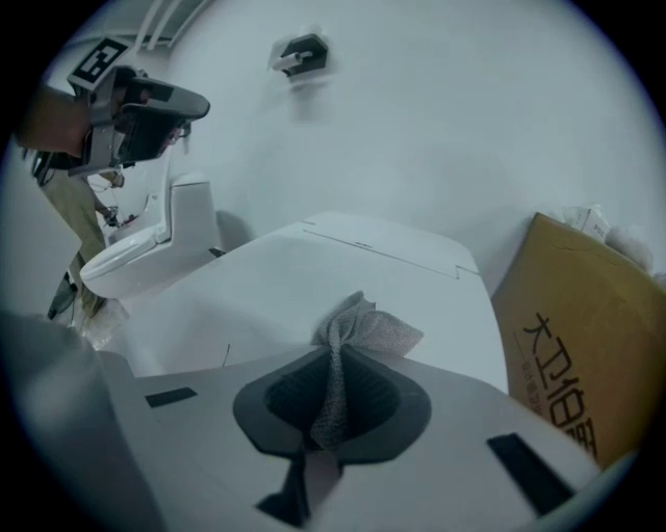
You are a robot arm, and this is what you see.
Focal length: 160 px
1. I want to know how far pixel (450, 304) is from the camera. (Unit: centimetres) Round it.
17 centimetres.
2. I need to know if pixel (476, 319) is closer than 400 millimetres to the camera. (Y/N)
Y.
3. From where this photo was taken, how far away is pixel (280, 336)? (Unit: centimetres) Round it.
13 centimetres.
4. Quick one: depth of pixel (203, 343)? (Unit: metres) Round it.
0.11 metres.
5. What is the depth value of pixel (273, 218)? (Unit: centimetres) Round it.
72 centimetres.
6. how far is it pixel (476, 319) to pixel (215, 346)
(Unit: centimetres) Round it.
28 centimetres.
